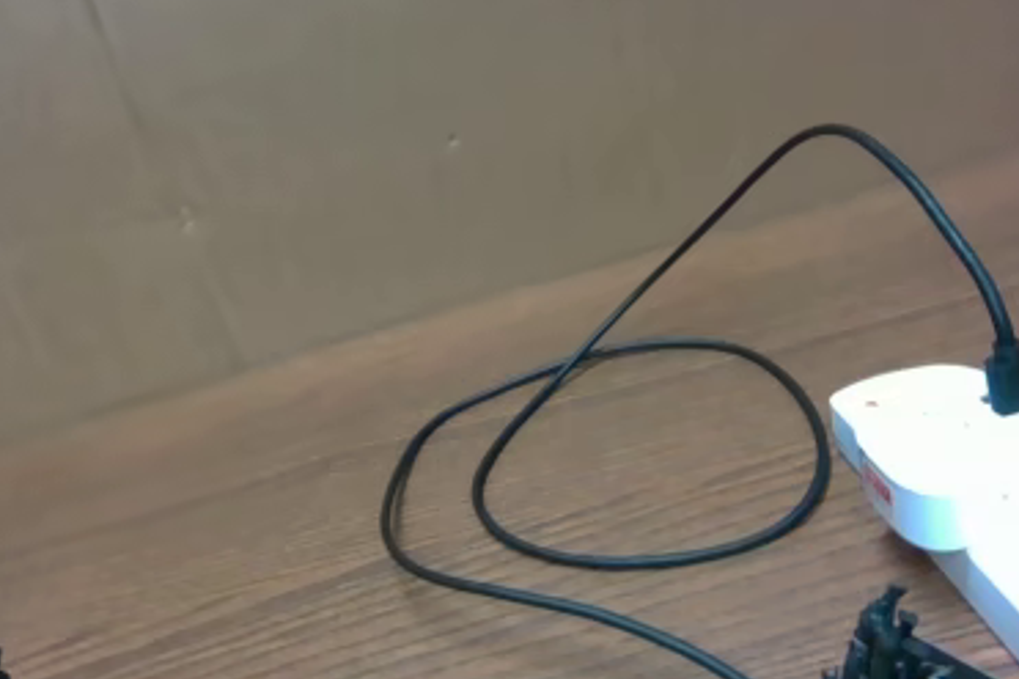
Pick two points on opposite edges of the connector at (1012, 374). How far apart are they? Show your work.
True size ≈ 2.2 cm
Edges: (1008, 342), (1018, 410)
Size in the image = √((1018 - 1008)² + (410 - 342)²) = 69 px
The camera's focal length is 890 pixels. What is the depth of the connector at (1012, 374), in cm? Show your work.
Distance = focal length × true size / size in the image = 890 × 2.2 / 69 = 28.4 cm
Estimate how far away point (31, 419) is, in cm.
67.7
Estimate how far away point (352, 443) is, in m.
0.51
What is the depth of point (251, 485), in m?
0.51
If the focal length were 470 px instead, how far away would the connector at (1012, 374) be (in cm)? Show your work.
Distance = focal length × true size / size in the image = 470 × 2.2 / 69 = 15.0 cm
